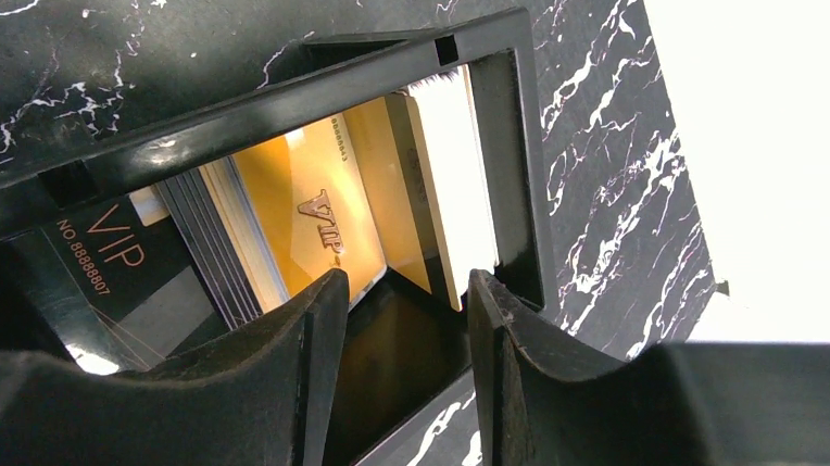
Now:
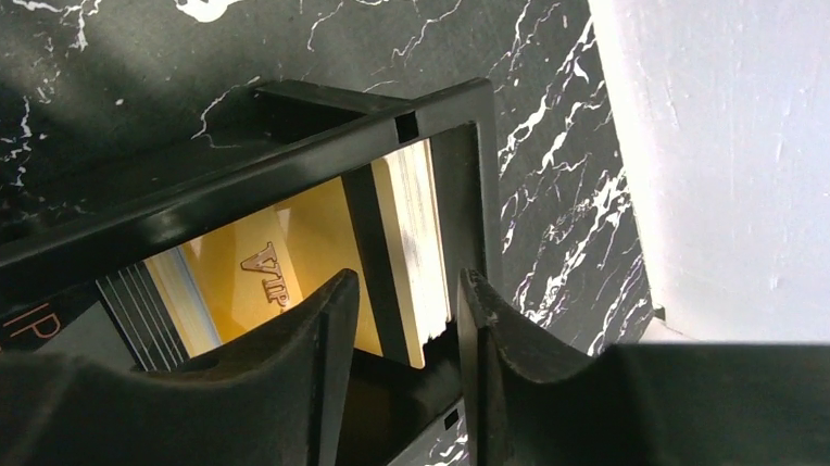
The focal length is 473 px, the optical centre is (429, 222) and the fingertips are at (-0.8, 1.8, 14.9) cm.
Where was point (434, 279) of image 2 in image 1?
[480, 218]
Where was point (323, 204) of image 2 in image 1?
[377, 143]
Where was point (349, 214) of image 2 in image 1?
[396, 149]
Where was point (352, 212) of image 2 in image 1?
[398, 145]
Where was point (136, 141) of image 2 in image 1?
[209, 92]
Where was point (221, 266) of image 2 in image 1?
[279, 208]
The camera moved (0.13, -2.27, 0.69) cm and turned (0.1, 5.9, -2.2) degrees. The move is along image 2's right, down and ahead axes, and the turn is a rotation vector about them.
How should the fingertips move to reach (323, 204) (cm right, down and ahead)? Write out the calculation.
Same point in image 1: (377, 143)
Lens distortion: small
Corrected for the turn = (377, 143) rotated by (-0.1, -5.9, 2.2) degrees = (330, 140)
Shift in y = 140 - 204 = -64 px
Pixels from centre = 140 - 222 = -82 px
Depth = (focal length * move down - pixels from centre * move ahead) / shift = (473 * (-2.27) - (-82) * 0.69) / (-64) = (-1073.71 - (-56.58)) / (-64) = -1017.13 / (-64) = 15.9 cm
Right of the camera = (x - centre x) * depth / focal length = (323 - 429) * 15.9 / 473 = -3.6 cm
Down from the camera = (y - centre y) * depth / focal length = (204 - 222) * 15.9 / 473 = -0.6 cm
Offset = (right, down, depth) - fingertips = (-3.6, -0.6, 15.9) - (-0.8, 1.8, 14.9) = (-2.8, -2.4, 1.0) cm
Between the fingers? no
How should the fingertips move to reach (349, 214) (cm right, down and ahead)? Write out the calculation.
Same point in image 1: (396, 149)
Lens distortion: small
Corrected for the turn = (396, 149) rotated by (-0.1, -5.9, 2.2) degrees = (349, 147)
Shift in y = 147 - 214 = -67 px
Pixels from centre = 147 - 222 = -75 px
Depth = (focal length * move down - pixels from centre * move ahead) / shift = (473 * (-2.27) - (-75) * 0.69) / (-67) = (-1073.71 - (-51.75)) / (-67) = -1021.96 / (-67) = 15.3 cm
Right of the camera = (x - centre x) * depth / focal length = (349 - 429) * 15.3 / 473 = -2.6 cm
Down from the camera = (y - centre y) * depth / focal length = (214 - 222) * 15.3 / 473 = -0.3 cm
Offset = (right, down, depth) - fingertips = (-2.6, -0.3, 15.3) - (-0.8, 1.8, 14.9) = (-1.8, -2.1, 0.4) cm
Between the fingers? no
